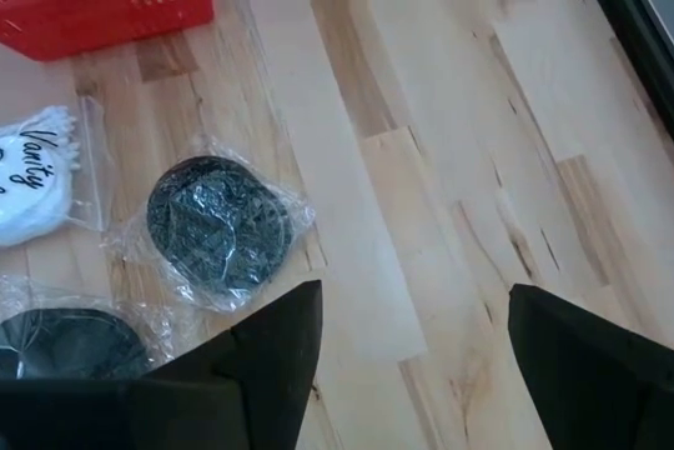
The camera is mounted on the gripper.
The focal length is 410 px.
the white sachet at (21, 175) left-right relation to gripper	left
forward gripper travel left to the white sachet at (21, 175)	13.2 cm
